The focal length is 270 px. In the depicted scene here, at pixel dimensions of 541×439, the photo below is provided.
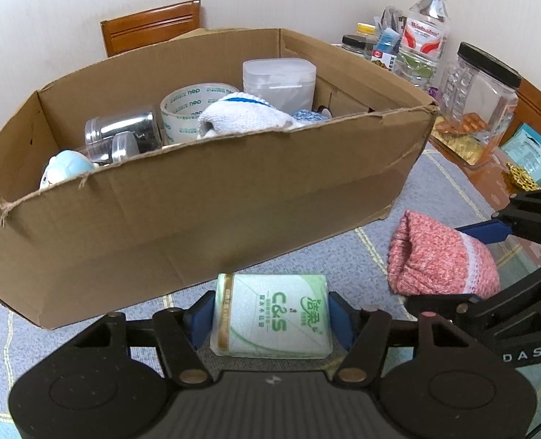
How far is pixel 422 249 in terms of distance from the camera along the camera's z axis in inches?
5.86

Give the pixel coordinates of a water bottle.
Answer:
(423, 36)

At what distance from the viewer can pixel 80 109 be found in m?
0.221

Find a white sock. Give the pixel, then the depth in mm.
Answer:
(239, 114), 168 mm

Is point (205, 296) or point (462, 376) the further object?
point (205, 296)

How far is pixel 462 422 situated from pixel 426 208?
221 mm

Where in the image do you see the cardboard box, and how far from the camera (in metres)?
[203, 221], 0.117 metres

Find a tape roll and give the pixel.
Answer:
[189, 105]

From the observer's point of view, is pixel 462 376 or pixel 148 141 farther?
pixel 148 141

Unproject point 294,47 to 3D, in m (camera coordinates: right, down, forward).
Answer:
(0.025, -0.187, 0.249)

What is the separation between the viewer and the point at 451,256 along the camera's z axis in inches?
5.64

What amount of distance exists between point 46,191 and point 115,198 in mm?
28

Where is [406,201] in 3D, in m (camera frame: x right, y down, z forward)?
(0.124, -0.018, 0.224)

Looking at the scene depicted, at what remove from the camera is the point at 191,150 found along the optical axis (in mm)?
87

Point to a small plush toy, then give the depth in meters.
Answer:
(63,168), 0.138 meters

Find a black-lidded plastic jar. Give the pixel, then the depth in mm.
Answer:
(483, 94), 217 mm

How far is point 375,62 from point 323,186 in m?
0.365

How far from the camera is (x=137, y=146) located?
21.9 centimetres

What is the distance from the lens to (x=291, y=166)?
11.3cm

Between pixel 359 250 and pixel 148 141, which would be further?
pixel 148 141

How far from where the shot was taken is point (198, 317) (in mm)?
110

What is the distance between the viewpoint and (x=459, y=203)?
227mm
